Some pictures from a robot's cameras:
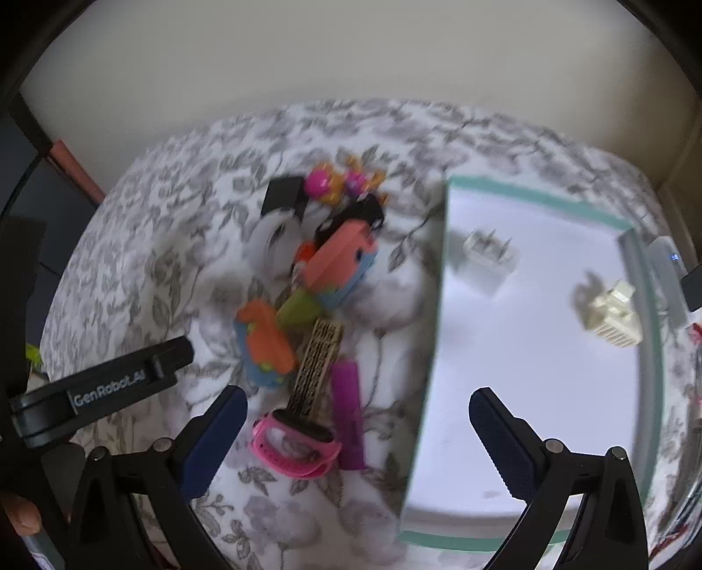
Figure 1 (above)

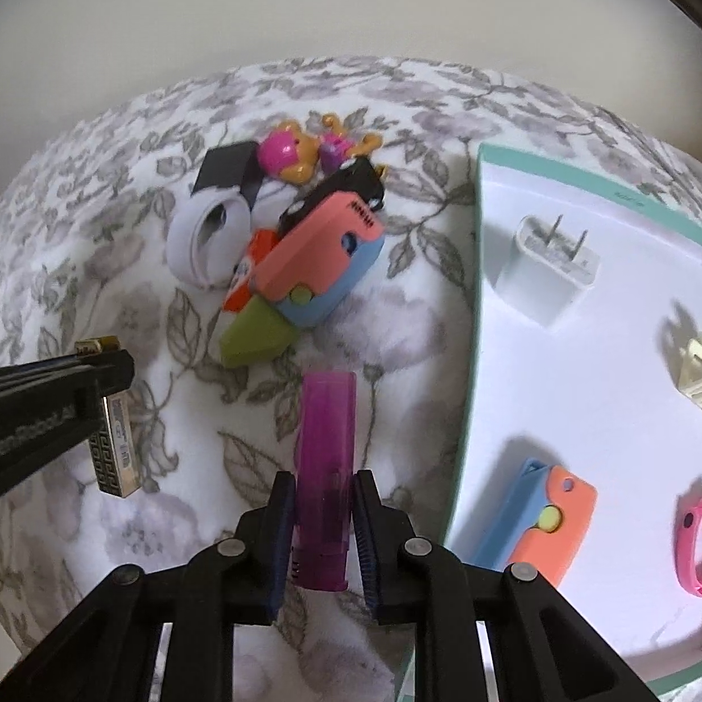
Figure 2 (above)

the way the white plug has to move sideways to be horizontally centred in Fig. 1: left.
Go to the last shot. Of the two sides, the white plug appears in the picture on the right.
